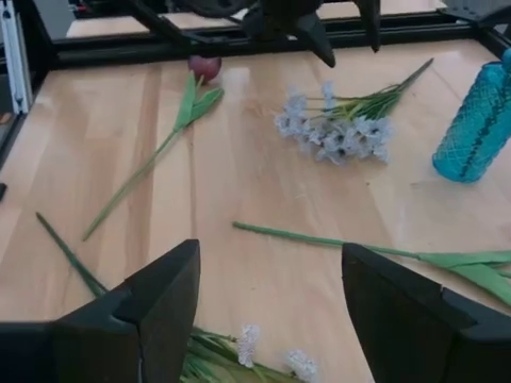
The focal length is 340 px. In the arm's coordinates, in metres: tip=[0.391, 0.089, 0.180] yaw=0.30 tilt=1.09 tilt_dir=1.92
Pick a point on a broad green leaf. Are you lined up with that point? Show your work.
Broad green leaf: at (480, 275)
Going straight down, the gripper lands: below the picture
Gap right in the picture ≈ 0.181 m
Gap up in the picture ≈ 0.085 m
Picture right, in the arm's axes = (cos(yaw), sin(yaw)) = (cos(0.30), sin(0.30)) = (0.955, 0.296)
Picture up, in the arm's axes = (-sin(yaw), cos(yaw)) = (-0.296, 0.955)
Move = gap right × picture right + gap up × picture up = 0.181 × (0.955, 0.296) + 0.085 × (-0.296, 0.955) = (0.148, 0.135) m
New position = tip + move = (0.391, 0.089) + (0.148, 0.135) = (0.539, 0.224) m
Distance to move = √(0.148² + 0.135²) = 0.200 m
Lined up (within 0.02 m)? 0.200 ≥ 0.02, so no
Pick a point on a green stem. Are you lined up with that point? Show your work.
Green stem: at (258, 229)
Going straight down, the gripper lands: below the picture
Gap right in the picture ≈ -0.009 m
Gap up in the picture ≈ 0.141 m
Picture right, in the arm's axes = (cos(yaw), sin(yaw)) = (cos(0.30), sin(0.30)) = (0.955, 0.296)
Picture up, in the arm's axes = (-sin(yaw), cos(yaw)) = (-0.296, 0.955)
Move = gap right × picture right + gap up × picture up = -0.009 × (0.955, 0.296) + 0.141 × (-0.296, 0.955) = (-0.050, 0.132) m
New position = tip + move = (0.391, 0.089) + (-0.050, 0.132) = (0.341, 0.221) m
Distance to move = √((-0.050)² + 0.132²) = 0.141 m
Lined up (within 0.02 m)? 0.141 ≥ 0.02, so no
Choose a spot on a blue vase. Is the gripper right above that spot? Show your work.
Blue vase: at (509, 86)
Going straight down, the gripper lands: below the picture
Gap right in the picture ≈ 0.220 m
Gap up in the picture ≈ 0.214 m
Picture right, in the arm's axes = (cos(yaw), sin(yaw)) = (cos(0.30), sin(0.30)) = (0.955, 0.296)
Picture up, in the arm's axes = (-sin(yaw), cos(yaw)) = (-0.296, 0.955)
Move = gap right × picture right + gap up × picture up = 0.220 × (0.955, 0.296) + 0.214 × (-0.296, 0.955) = (0.147, 0.269) m
New position = tip + move = (0.391, 0.089) + (0.147, 0.269) = (0.538, 0.358) m
Distance to move = √(0.147² + 0.269²) = 0.307 m
Lined up (within 0.02 m)? 0.307 ≥ 0.02, so no
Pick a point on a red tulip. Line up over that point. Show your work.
Red tulip: at (203, 67)
Going straight down, the gripper lands: below the picture
Gap right in the picture ≈ -0.078 m
Gap up in the picture ≈ 0.404 m
Picture right, in the arm's axes = (cos(yaw), sin(yaw)) = (cos(0.30), sin(0.30)) = (0.955, 0.296)
Picture up, in the arm's axes = (-sin(yaw), cos(yaw)) = (-0.296, 0.955)
Move = gap right × picture right + gap up × picture up = -0.078 × (0.955, 0.296) + 0.404 × (-0.296, 0.955) = (-0.194, 0.363) m
New position = tip + move = (0.391, 0.089) + (-0.194, 0.363) = (0.197, 0.452) m
Distance to move = √((-0.194)² + 0.363²) = 0.412 m
Already lined up (within 0.02 m)? 0.412 ≥ 0.02, so no
